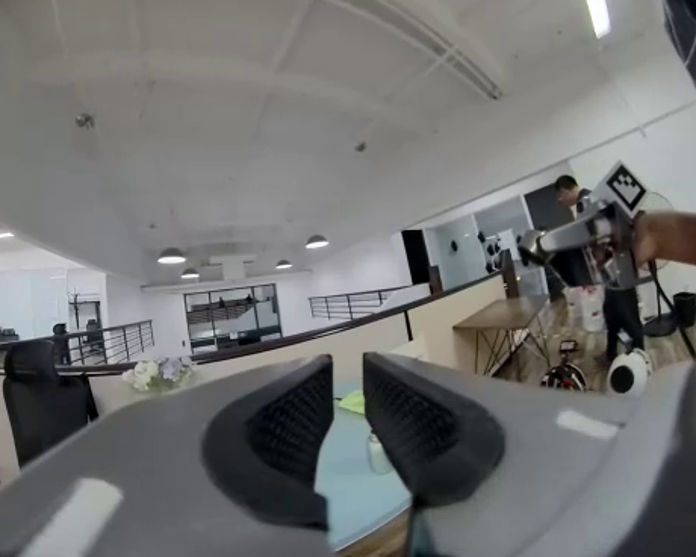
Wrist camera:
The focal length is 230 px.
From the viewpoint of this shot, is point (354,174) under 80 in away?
no

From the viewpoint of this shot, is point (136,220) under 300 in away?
yes

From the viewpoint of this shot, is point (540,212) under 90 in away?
no

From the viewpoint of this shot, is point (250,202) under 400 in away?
yes

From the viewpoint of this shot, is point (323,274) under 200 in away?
no

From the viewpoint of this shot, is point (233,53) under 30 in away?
no

